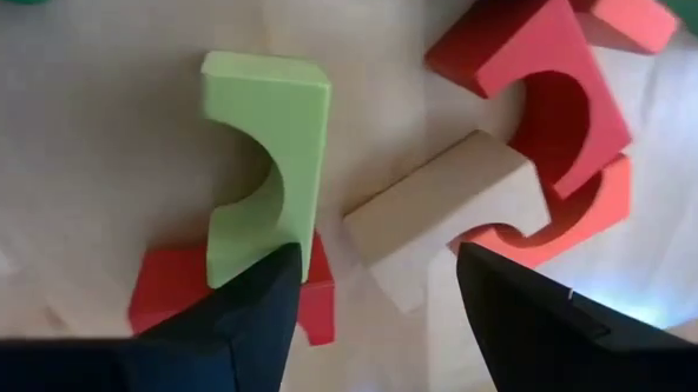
**Question:** Next, the distance between the point at (64,337) and the point at (540,256).
(1) 17.7 centimetres
(2) 8.5 centimetres
(3) 36.7 centimetres
(4) 4.1 centimetres
**Answer:** (1)

**Question:** Next, the distance between the point at (355,207) and the point at (301,371).
(1) 9.1 centimetres
(2) 5.9 centimetres
**Answer:** (1)

**Question:** Next, the distance between the point at (183,12) and the point at (654,314).
(1) 16.4 centimetres
(2) 8.7 centimetres
(3) 30.8 centimetres
**Answer:** (3)

